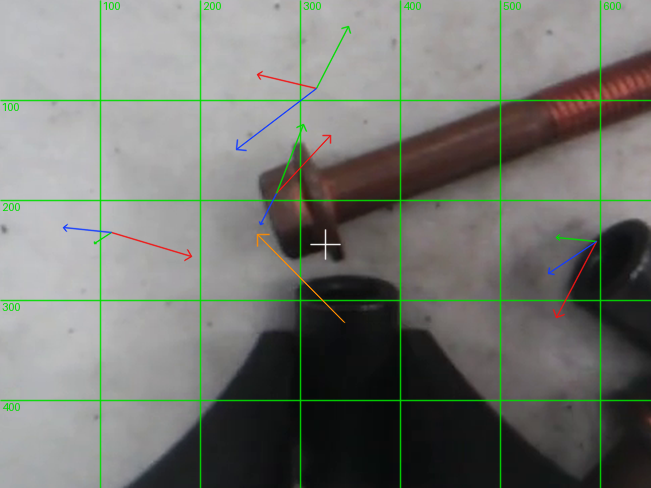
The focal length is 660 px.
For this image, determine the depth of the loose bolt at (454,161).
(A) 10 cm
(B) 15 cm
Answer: A
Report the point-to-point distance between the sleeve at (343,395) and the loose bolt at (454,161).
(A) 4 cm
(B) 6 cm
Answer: A
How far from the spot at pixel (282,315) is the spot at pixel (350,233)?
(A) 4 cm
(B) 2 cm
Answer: B
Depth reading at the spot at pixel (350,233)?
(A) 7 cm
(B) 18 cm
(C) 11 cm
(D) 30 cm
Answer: C
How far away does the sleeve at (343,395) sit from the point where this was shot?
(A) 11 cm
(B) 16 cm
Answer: A
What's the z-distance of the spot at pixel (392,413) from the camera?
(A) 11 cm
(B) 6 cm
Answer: A
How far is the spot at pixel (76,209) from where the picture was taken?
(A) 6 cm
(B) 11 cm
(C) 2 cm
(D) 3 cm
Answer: B
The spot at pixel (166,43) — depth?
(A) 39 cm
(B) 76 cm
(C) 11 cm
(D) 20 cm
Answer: C
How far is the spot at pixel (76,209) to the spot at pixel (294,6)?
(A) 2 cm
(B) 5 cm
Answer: B
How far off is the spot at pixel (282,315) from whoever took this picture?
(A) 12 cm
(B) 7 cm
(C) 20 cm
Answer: A
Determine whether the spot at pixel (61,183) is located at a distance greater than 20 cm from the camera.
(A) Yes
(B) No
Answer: B
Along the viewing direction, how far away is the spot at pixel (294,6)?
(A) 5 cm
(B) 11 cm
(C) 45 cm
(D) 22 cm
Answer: B
